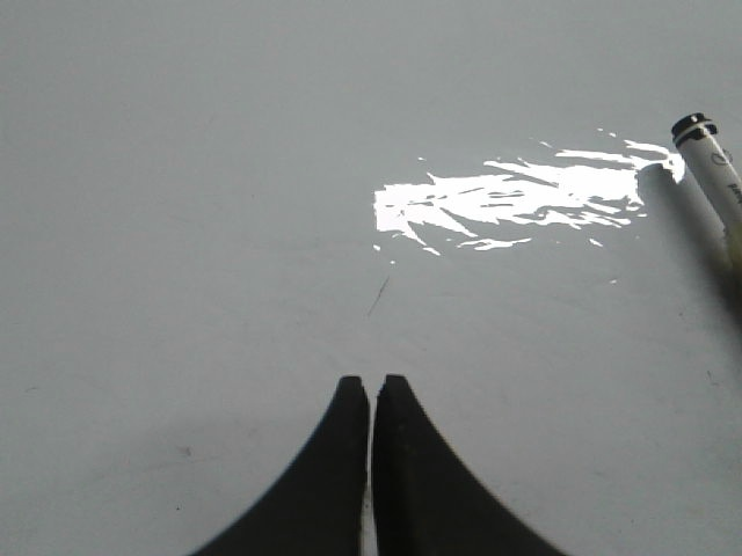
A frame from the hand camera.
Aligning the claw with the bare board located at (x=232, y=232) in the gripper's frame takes 52 mm to the left and 2 mm up.
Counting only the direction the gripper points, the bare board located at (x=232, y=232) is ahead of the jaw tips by 116 mm.
